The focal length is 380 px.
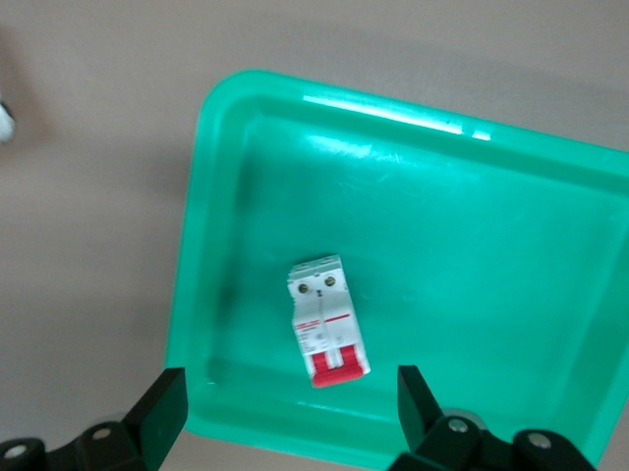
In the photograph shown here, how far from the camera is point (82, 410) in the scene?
0.31 meters

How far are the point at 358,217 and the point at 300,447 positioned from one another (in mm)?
178

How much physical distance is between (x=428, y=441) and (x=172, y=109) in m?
0.25

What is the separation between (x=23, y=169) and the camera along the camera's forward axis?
26.9cm

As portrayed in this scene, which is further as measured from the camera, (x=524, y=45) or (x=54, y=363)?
(x=54, y=363)

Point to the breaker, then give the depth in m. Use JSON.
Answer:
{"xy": [326, 322], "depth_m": 0.225}

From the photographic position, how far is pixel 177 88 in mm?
256

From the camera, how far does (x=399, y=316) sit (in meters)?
0.29

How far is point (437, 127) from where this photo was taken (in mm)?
232

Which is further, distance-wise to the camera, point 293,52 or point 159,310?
point 159,310

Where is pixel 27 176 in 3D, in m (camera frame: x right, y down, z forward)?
(-0.208, -0.044, 0.270)

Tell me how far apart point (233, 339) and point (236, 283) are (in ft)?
0.15

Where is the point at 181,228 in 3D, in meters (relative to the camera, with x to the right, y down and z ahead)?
(-0.099, -0.007, 0.277)

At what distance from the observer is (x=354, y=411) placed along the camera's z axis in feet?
1.01

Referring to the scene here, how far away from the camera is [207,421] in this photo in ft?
0.92

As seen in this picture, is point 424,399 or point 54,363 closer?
point 424,399

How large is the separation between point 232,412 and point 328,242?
151 millimetres

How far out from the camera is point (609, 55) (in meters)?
0.25
